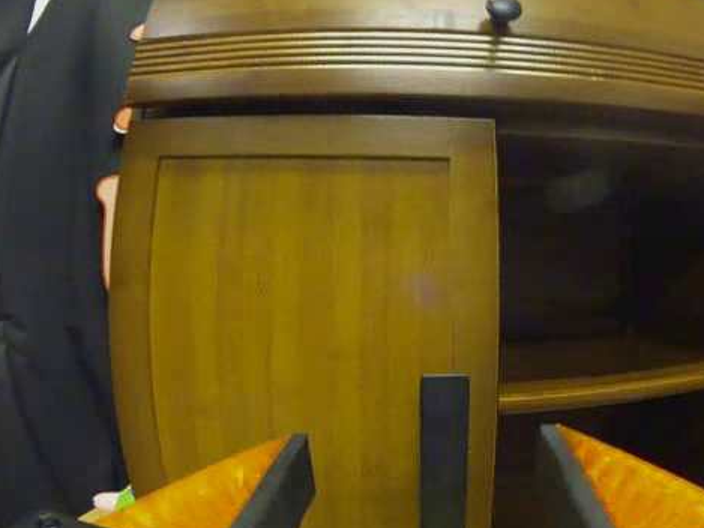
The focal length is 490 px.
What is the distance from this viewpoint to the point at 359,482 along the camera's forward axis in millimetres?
323

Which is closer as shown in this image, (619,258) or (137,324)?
(137,324)

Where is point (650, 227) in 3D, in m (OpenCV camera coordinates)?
(0.403, -0.050, 0.560)

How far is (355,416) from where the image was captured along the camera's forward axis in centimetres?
32.2

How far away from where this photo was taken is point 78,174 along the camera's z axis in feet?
3.033

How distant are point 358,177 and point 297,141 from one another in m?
0.051

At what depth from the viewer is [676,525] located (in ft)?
0.246

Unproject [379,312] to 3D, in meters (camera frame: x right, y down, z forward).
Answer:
(0.018, 0.037, 0.321)

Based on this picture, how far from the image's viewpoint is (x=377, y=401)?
0.321 meters

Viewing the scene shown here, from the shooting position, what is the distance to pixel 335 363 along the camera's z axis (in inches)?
12.70

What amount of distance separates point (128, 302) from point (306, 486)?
23.5cm

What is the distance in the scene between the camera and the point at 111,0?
91.0 cm

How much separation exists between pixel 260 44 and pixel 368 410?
0.307 metres

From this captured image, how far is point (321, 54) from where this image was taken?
12.21 inches

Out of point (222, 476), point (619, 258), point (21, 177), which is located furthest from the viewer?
point (21, 177)

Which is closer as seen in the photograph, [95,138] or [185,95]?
[185,95]

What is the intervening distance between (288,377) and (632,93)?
0.341 m

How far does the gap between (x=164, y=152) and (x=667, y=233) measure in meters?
0.574

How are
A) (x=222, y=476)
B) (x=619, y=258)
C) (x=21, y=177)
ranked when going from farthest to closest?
(x=21, y=177), (x=619, y=258), (x=222, y=476)

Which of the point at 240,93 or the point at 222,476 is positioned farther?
the point at 240,93

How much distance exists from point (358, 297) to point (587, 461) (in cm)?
21.6

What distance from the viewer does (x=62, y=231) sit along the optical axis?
0.922 meters

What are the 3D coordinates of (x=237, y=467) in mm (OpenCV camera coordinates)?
(-36, 69, 130)
